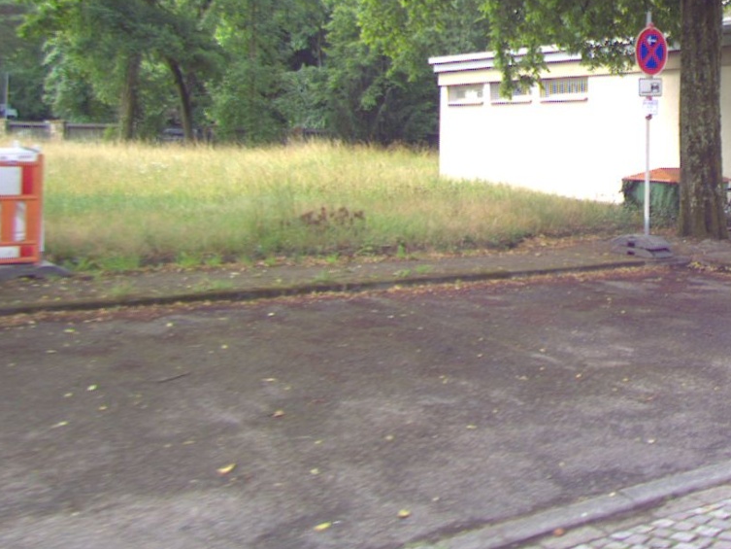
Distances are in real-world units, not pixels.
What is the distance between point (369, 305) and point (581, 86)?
15.8 meters

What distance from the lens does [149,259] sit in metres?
10.5

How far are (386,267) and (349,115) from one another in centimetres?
3961

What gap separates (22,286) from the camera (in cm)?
916

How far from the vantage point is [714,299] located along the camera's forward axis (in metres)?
9.03

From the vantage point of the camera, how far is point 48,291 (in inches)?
355

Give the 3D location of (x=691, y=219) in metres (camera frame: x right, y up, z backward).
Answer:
(4.54, 0.70, -12.97)

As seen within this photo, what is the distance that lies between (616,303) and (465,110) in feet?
64.1

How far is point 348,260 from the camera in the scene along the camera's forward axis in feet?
36.0

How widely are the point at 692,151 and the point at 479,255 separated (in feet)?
12.1

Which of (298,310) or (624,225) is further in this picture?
(624,225)

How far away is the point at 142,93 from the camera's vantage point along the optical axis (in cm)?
6105

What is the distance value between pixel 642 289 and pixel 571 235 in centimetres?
380

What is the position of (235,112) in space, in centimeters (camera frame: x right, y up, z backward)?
(-622, 776, -4930)

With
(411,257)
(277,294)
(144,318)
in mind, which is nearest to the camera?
(144,318)

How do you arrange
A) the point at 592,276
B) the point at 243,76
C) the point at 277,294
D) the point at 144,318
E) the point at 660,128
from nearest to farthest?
the point at 144,318, the point at 277,294, the point at 592,276, the point at 660,128, the point at 243,76

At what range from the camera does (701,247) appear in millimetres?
12022

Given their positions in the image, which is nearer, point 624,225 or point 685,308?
point 685,308

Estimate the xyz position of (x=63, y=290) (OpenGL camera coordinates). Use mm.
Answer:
(-2498, -91, -9033)

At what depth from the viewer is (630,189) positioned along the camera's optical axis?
16.0m

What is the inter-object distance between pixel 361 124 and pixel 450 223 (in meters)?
39.8

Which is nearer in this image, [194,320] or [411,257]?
[194,320]

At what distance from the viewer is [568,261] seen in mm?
10908
